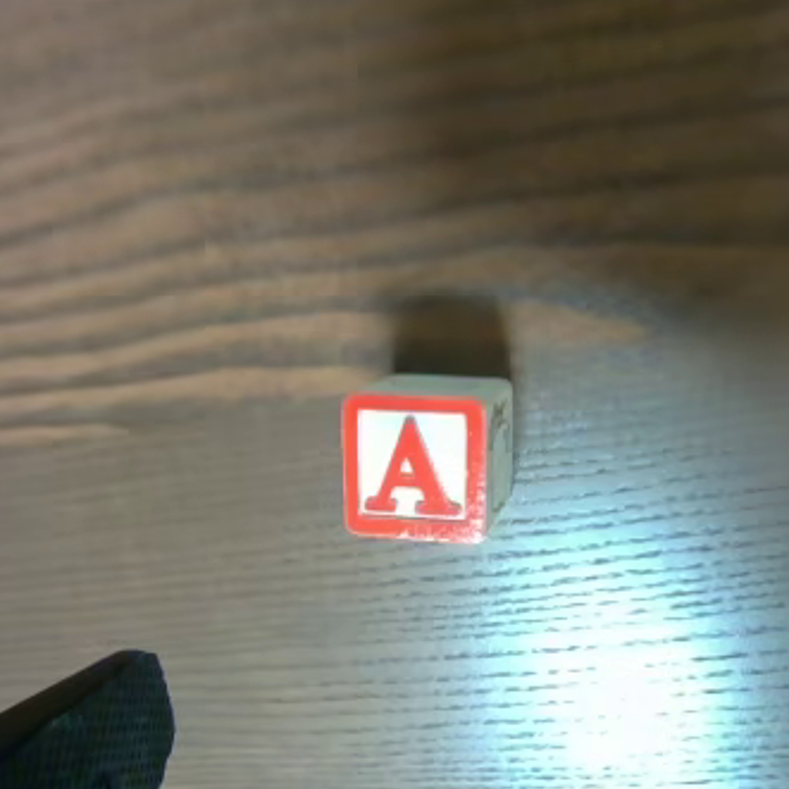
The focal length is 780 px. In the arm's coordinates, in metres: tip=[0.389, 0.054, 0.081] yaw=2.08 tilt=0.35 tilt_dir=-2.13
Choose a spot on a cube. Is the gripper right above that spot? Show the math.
Cube: at (427, 435)
Where the gripper would land: (576, 505)
Error right in the picture ≈ -0.027 m
Error up in the picture ≈ 0.021 m
Picture right, in the arm's axes = (cos(yaw), sin(yaw)) = (cos(2.08), sin(2.08)) = (-0.487, 0.873)
Picture up, in the arm's axes = (-sin(yaw), cos(yaw)) = (-0.873, -0.487)
Move = error right × picture right + error up × picture up = -0.027 × (-0.487, 0.873) + 0.021 × (-0.873, -0.487) = (-0.005, -0.034) m
Goal = tip + move = (0.389, 0.054) + (-0.005, -0.034) = (0.384, 0.020) m
Length of the move = √((-0.005)² + (-0.034)²) = 0.034 m
Lined up (within 0.02 m)? 0.034 ≥ 0.02, so no
